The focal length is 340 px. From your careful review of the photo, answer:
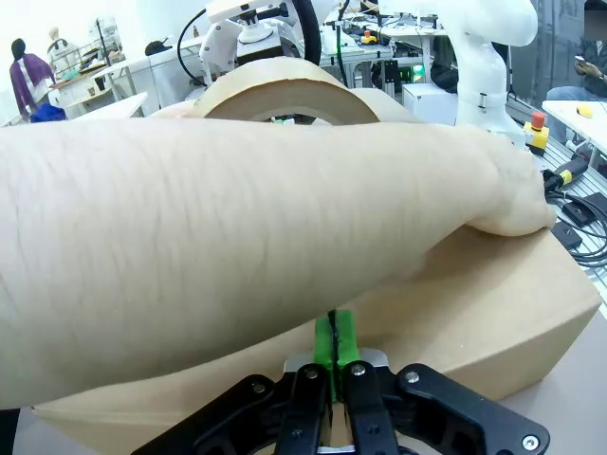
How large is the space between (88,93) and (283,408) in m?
4.156

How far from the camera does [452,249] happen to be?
0.670 feet

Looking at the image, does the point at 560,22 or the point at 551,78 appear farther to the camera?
the point at 551,78

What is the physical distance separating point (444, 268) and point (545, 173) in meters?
0.630

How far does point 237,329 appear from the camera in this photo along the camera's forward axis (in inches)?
3.81

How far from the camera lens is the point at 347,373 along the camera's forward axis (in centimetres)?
10.0

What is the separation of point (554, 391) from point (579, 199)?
0.543 metres

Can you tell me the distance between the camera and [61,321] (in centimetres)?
6.7

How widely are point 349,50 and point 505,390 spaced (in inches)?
81.20

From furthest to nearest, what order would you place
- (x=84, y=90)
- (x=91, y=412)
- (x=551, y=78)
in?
(x=84, y=90) → (x=551, y=78) → (x=91, y=412)

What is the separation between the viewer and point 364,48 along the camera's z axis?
1.893 metres

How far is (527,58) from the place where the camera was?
2.667m

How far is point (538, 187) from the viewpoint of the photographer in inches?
7.74

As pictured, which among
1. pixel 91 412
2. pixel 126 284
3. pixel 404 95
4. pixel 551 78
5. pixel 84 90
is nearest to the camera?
pixel 126 284

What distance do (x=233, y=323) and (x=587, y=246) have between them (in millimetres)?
668

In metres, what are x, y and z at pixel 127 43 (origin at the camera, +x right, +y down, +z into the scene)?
(-1.819, -1.975, 2.905)

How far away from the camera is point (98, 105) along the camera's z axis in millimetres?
3155

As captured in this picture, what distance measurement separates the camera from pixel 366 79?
2.405 metres

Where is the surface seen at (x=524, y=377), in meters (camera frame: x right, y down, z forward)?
(0.156, 0.102, 0.188)

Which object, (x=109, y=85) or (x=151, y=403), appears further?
(x=109, y=85)

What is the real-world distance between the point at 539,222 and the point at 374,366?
0.569ft

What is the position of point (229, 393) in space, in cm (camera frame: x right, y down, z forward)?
(-2.1, 4.7, 9.1)

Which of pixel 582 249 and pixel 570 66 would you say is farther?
pixel 570 66
